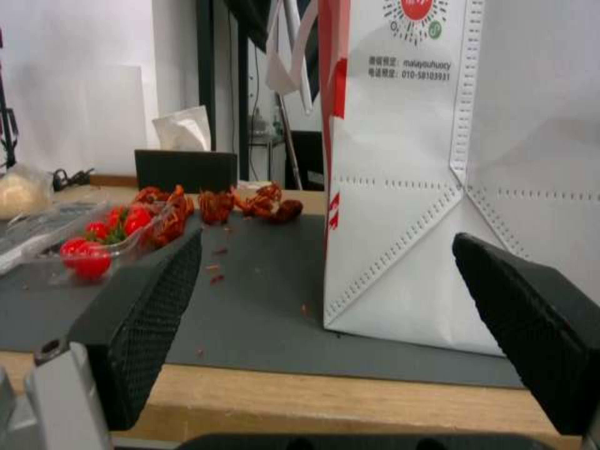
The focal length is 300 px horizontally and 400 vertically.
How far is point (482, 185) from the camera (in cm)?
22.0
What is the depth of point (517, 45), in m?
0.202
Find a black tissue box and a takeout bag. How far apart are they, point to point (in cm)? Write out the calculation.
Black tissue box: pixel (200, 170), depth: about 74.9 cm
Takeout bag: pixel (461, 105), depth: about 21.5 cm
Gap in the image plane: about 36.9 cm
Depth gap = 74.9 - 21.5 = 53.4 cm
Total distance = sqrt(gap in the image plane^2 + depth gap^2) = sqrt(36.9^2 + 53.4^2) = 64.9 cm
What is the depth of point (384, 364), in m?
0.229
